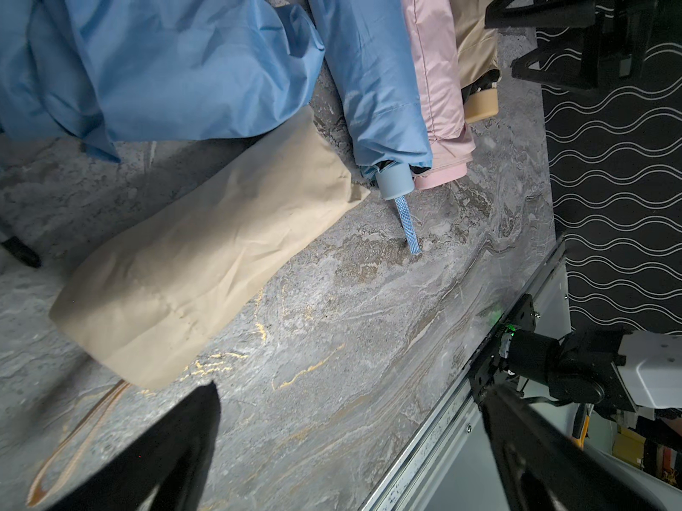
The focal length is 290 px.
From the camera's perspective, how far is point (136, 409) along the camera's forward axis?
17.3 centimetres

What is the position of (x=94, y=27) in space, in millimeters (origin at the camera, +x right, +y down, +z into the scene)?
(-89, -78, 104)

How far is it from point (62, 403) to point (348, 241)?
0.196 meters

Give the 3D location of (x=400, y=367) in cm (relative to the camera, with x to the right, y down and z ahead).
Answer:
(6.4, 11.1, 30.8)

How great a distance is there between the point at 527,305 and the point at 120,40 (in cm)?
56.7

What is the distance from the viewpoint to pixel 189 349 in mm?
152

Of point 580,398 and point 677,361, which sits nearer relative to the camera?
point 677,361

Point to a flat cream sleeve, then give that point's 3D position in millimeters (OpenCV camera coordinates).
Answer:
(197, 274), at (-71, 9, 146)

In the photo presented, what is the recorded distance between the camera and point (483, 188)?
380 millimetres

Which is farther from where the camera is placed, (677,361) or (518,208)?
(518,208)

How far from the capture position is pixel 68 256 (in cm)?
14.9

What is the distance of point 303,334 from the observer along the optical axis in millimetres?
233

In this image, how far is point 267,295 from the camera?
0.212 meters

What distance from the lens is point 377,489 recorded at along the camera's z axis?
0.302m

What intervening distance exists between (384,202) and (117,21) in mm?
211

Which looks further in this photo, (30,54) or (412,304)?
(412,304)

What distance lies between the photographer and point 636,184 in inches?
18.29

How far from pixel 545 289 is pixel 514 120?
31.7cm
